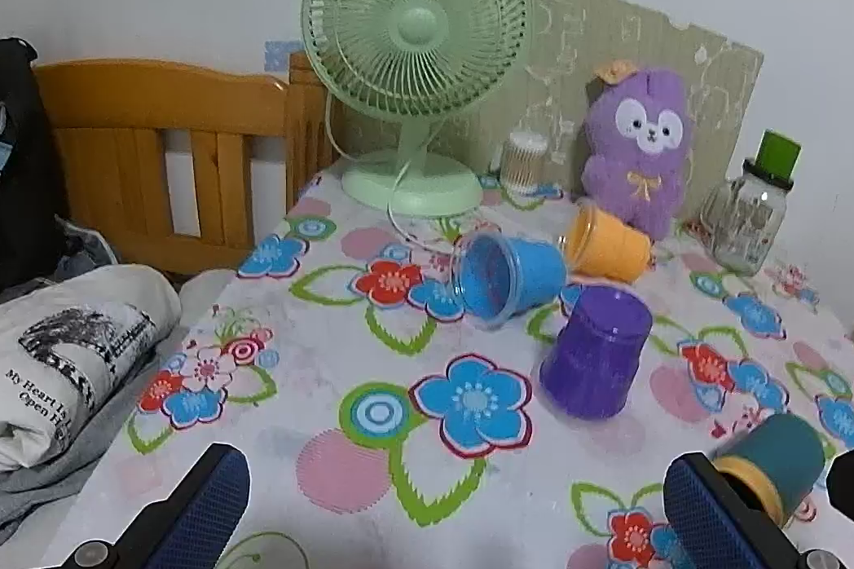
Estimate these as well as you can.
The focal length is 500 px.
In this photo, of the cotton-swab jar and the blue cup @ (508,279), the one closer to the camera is the blue cup.
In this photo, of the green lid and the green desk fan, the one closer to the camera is the green desk fan.
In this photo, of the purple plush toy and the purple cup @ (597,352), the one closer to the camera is the purple cup.
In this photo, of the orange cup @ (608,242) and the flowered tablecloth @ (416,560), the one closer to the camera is the flowered tablecloth.
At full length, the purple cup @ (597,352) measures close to 9.6 cm.
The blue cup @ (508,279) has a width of 9.3 cm.
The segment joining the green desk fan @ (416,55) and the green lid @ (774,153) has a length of 43.6 cm.
